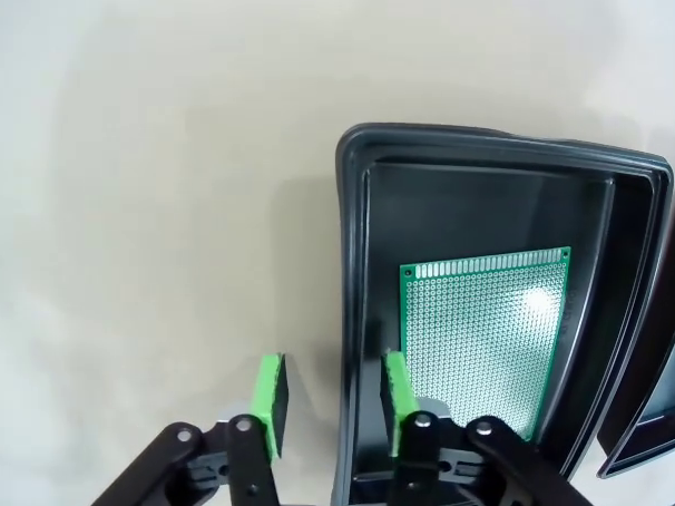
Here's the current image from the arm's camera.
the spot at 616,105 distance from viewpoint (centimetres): 13.9
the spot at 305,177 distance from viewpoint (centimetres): 14.2
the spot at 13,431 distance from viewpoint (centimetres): 17.9
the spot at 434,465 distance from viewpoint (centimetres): 8.8
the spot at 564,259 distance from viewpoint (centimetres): 16.0
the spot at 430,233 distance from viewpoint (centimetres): 15.2
